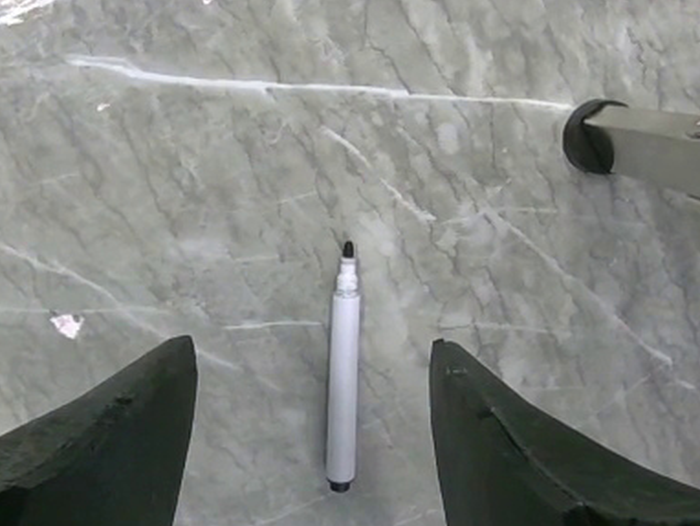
[INFO] range to the bare-tipped pen at 341,363: 24 centimetres
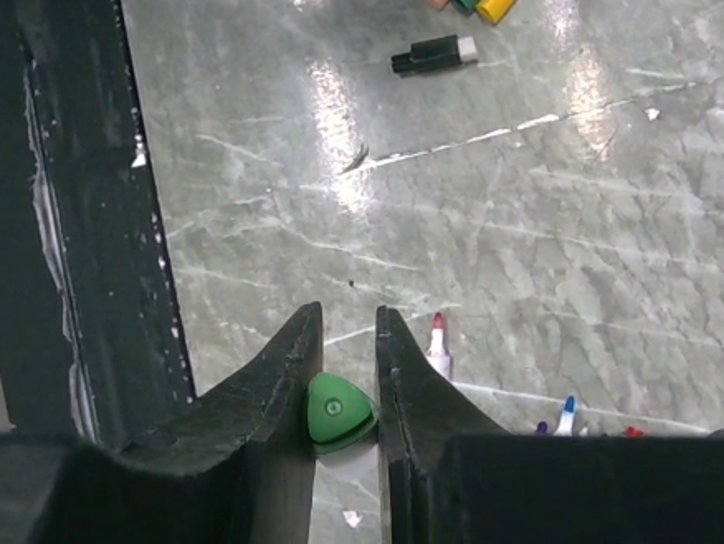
[INFO] range to the green cap at 339,415: 12 centimetres
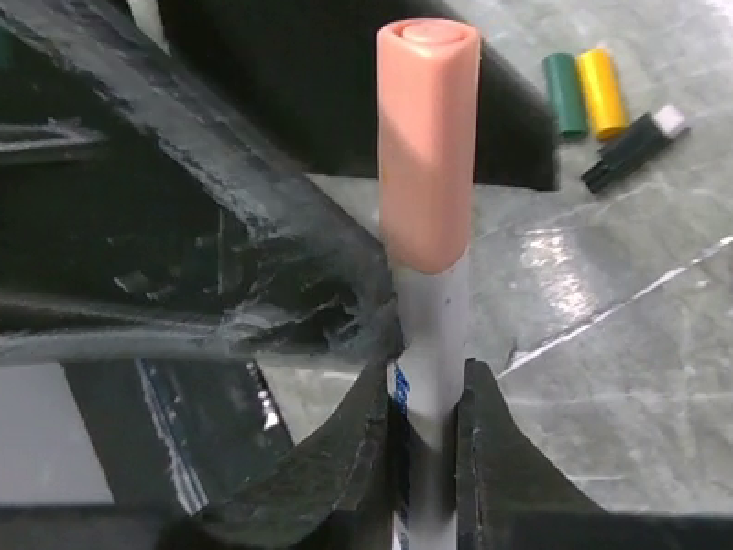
[INFO] range to the spot at pixel 609,222: 26 centimetres
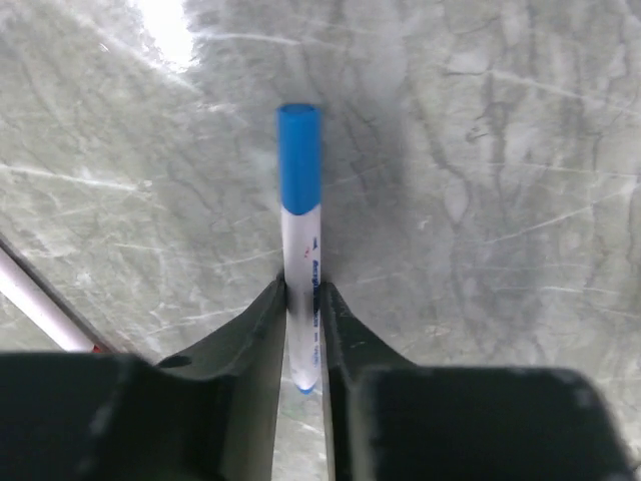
[INFO] range to the spot at pixel 400,82: 11 centimetres
